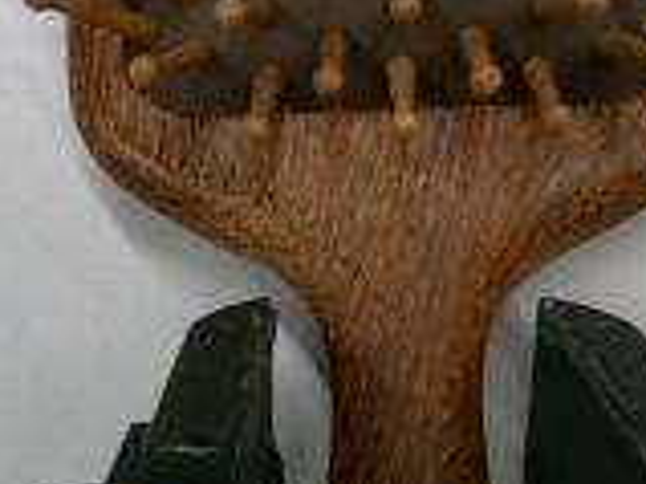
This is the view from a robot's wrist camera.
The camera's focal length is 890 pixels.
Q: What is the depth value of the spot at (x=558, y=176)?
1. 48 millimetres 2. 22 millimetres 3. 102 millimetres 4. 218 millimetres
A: 3. 102 millimetres
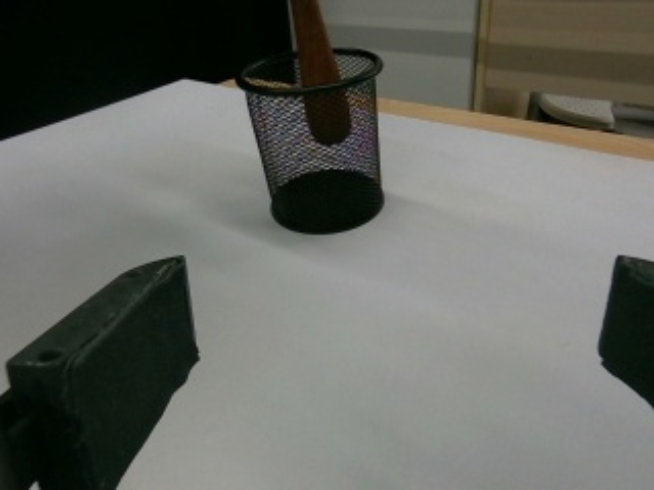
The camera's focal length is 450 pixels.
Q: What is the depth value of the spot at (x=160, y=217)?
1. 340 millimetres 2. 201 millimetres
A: 1. 340 millimetres
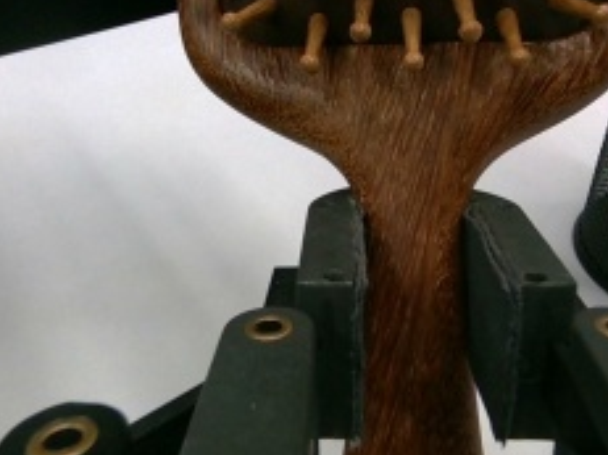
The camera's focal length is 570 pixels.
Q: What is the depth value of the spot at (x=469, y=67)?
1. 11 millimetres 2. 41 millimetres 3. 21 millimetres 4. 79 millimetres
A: 4. 79 millimetres
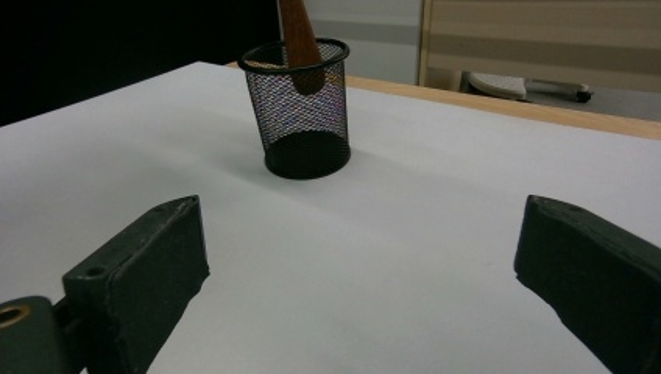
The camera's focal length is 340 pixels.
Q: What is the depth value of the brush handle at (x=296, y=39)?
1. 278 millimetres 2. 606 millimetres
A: 1. 278 millimetres
